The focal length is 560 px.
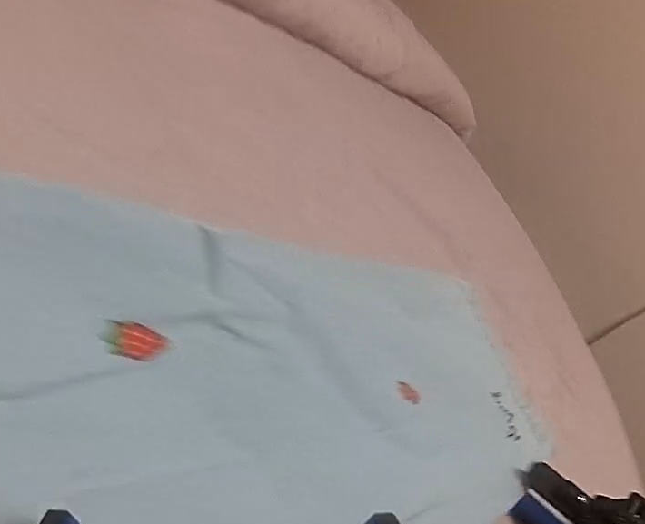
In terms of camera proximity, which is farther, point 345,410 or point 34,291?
point 345,410

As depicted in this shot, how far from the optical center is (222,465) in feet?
0.574

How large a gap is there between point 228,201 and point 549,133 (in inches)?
43.51

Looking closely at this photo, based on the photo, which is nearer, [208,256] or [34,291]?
[34,291]

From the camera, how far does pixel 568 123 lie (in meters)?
1.159

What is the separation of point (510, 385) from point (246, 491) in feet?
0.932

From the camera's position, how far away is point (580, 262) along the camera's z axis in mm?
1123

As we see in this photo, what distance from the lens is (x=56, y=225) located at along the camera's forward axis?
0.188 m

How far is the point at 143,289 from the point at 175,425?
5.5cm

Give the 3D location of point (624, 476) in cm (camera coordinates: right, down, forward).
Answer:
(35.9, 22.0, 54.2)

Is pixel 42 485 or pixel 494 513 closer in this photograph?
pixel 42 485

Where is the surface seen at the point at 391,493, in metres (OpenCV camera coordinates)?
(0.033, 0.100, 0.230)

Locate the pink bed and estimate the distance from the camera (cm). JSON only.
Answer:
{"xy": [44, 44], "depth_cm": 26.5}

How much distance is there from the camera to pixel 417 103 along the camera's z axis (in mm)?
766

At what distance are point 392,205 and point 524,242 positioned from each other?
358mm

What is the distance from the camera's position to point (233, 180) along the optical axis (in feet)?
0.983

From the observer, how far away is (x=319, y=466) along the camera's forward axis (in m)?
0.208

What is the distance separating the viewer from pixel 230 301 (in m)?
0.233
